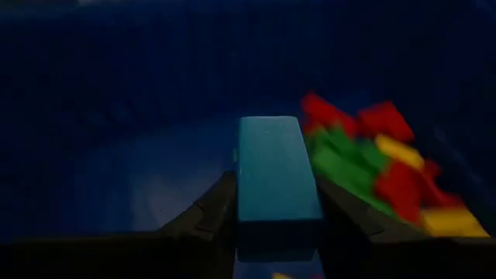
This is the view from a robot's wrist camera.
**Question:** If a push sent the blue block near [280, 210] sliding away from the red block near [381, 120], which direction would it head from the camera's viewpoint, left or right?
**Answer:** Left

**Question:** Would pushing the blue block near [280, 210] to the left, as seen from the camera, move it toward the red block near [381, 120]?
**Answer:** No

**Question:** If the blue block near [280, 210] were perfectly sharp in this shot, would any blur on the red block near [381, 120] come from it being behind the focus or in front of the focus?
**Answer:** Behind the focus

**Question:** With y measured upward from the image's bottom edge, which of the blue block near [280, 210] or the red block near [381, 120] comes first when sorting by y descending?
**Answer:** The red block

